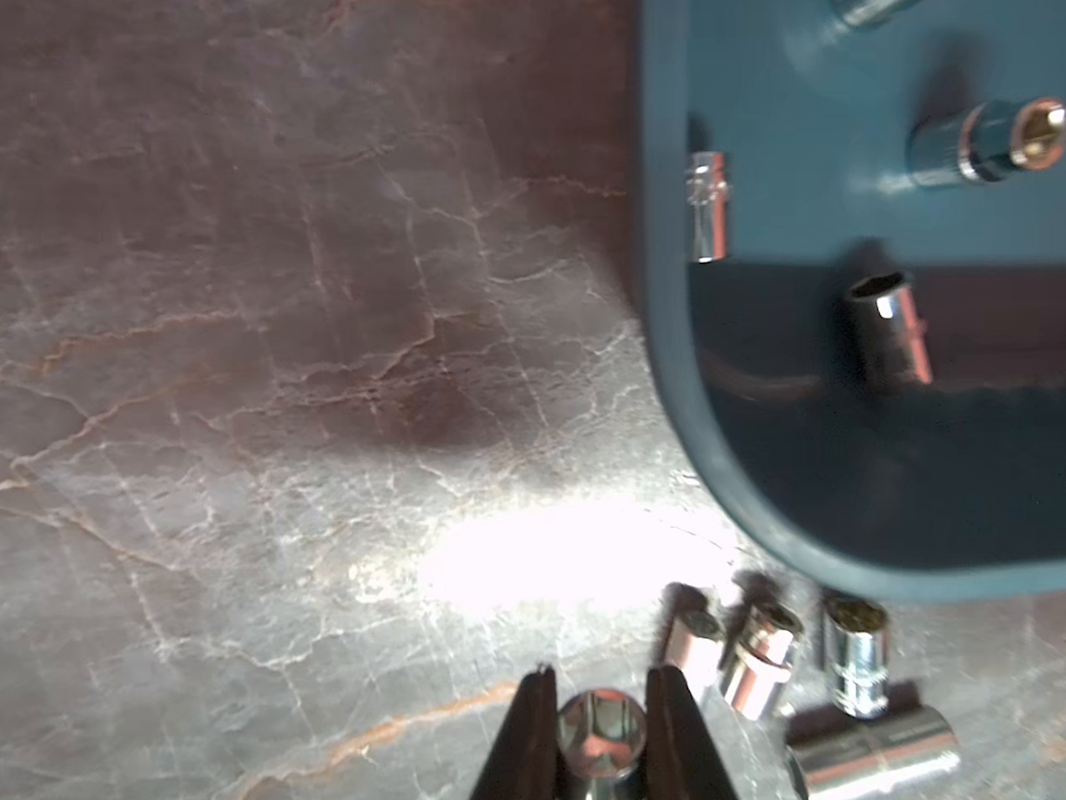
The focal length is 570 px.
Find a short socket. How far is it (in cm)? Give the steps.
Position in the image: (755, 676)
Opposite edges: (733, 647), (790, 674)
Span in the image = sqrt((790 - 733)^2 + (674 - 647)^2) = 63 px
Real span ≈ 1.6 cm
Distance from the camera = focal length * real span / span in the image = 570 * 1.6 / 63 = 14.5 cm
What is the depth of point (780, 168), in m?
0.134
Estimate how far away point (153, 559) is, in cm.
13.3
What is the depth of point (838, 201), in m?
0.138
